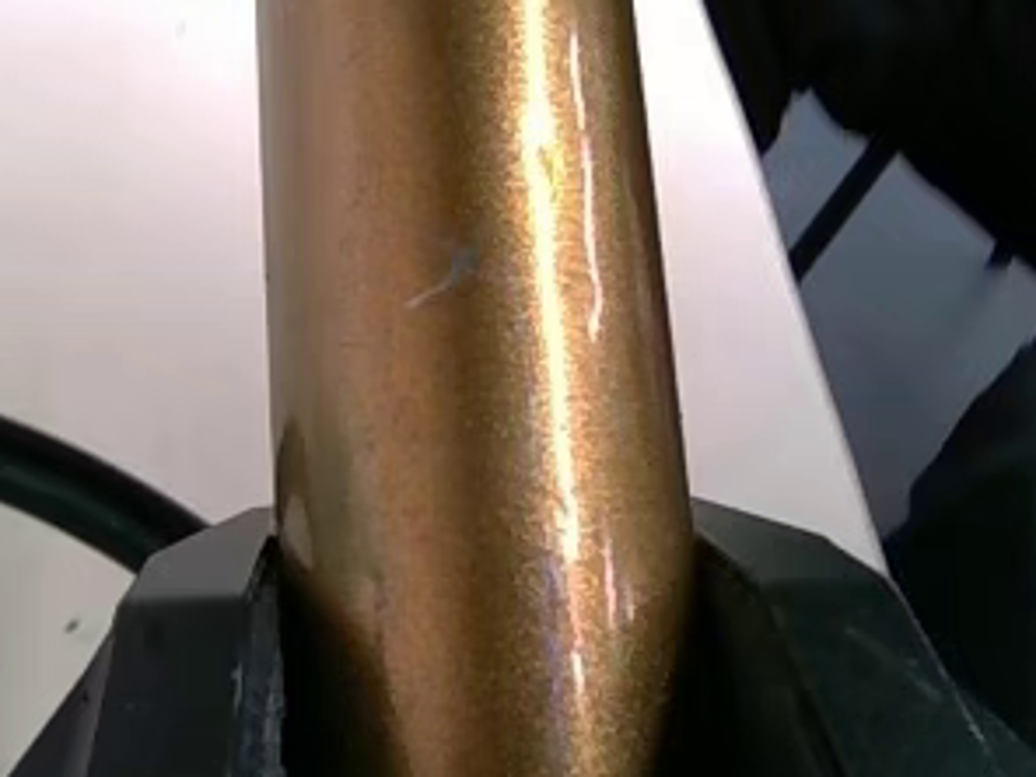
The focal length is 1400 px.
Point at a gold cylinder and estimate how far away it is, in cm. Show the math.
Position in the image: (484, 498)
Edges: (273, 415), (672, 399)
Span in pixels = √((672 − 273)² + (415 − 399)²) = 399 px
Physical span ≈ 2.3 cm
Depth = focal length × physical span / span in pixels = 1400 × 2.3 / 399 = 8.1 cm
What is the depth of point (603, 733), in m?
0.070
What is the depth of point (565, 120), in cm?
8.2
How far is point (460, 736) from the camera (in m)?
0.070
